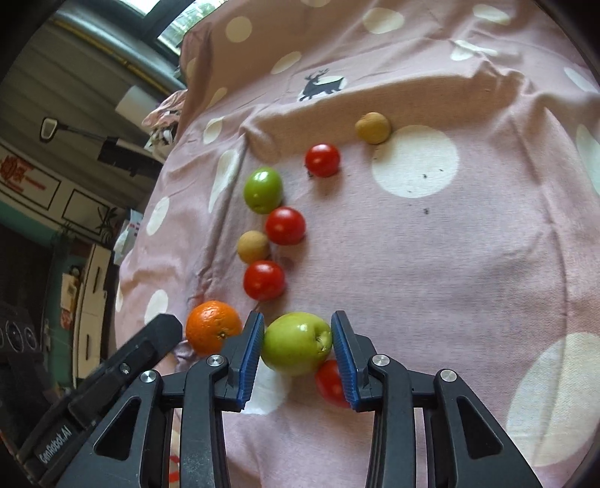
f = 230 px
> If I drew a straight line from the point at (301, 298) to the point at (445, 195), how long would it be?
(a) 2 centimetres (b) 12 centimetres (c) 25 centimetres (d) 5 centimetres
(b)
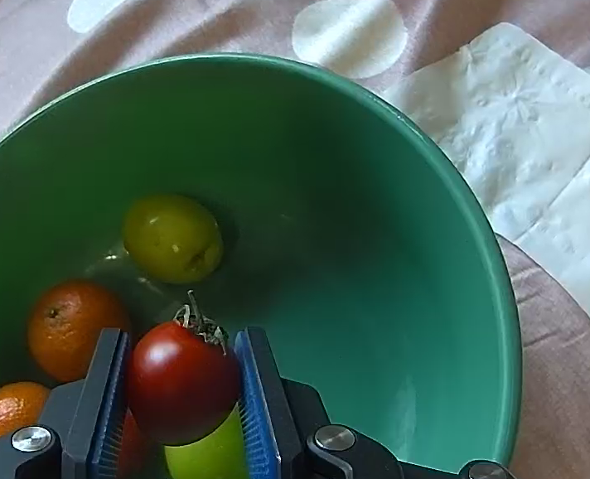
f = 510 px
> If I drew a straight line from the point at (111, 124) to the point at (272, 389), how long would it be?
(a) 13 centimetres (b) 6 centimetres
(a)
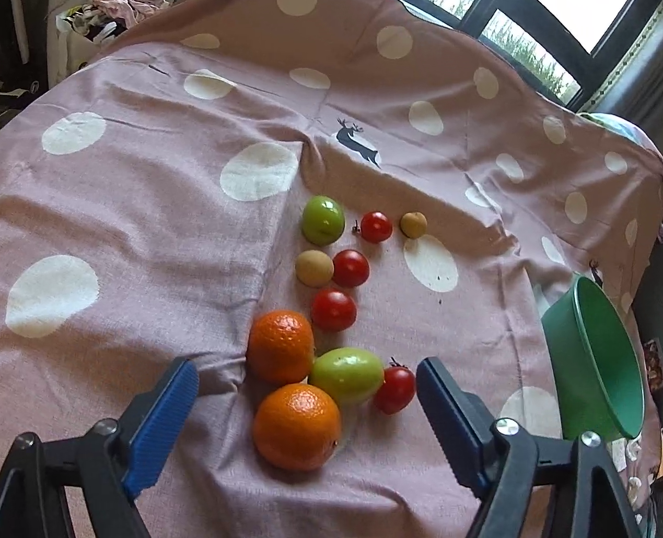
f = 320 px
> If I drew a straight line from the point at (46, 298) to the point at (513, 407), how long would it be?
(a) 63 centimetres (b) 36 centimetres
(b)
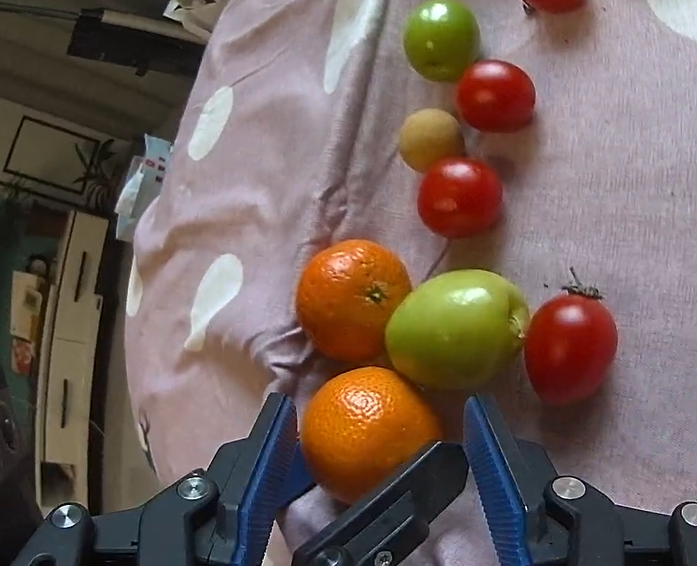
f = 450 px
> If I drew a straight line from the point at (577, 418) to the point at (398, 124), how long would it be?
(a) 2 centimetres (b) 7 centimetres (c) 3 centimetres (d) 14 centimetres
(d)
